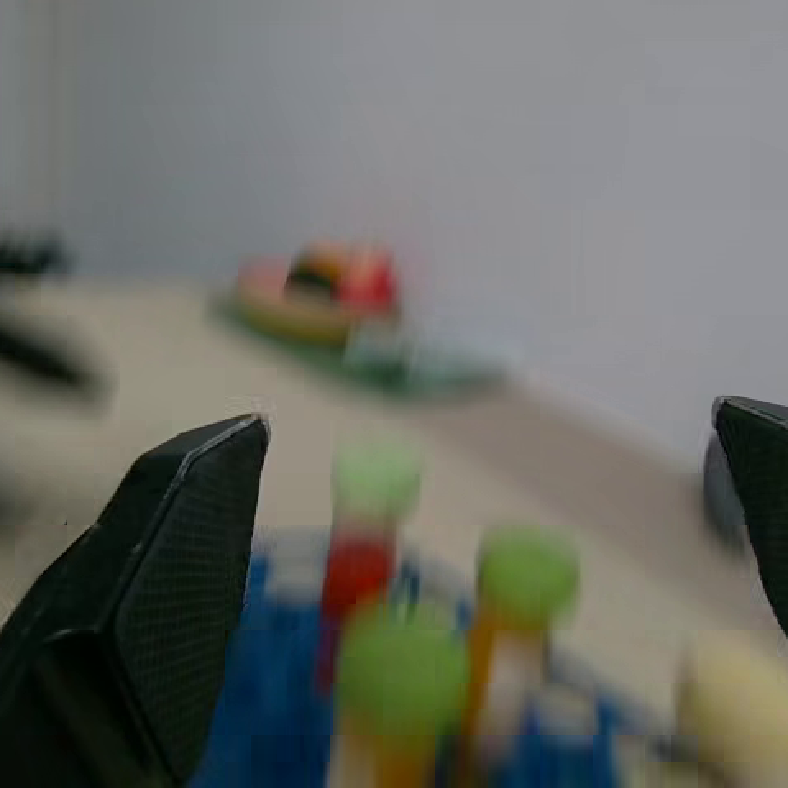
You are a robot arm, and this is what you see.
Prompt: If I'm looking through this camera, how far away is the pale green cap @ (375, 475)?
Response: 24.0 centimetres

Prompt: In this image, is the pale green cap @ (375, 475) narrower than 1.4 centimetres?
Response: No

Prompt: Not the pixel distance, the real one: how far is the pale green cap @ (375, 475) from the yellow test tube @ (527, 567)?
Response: 6.6 centimetres

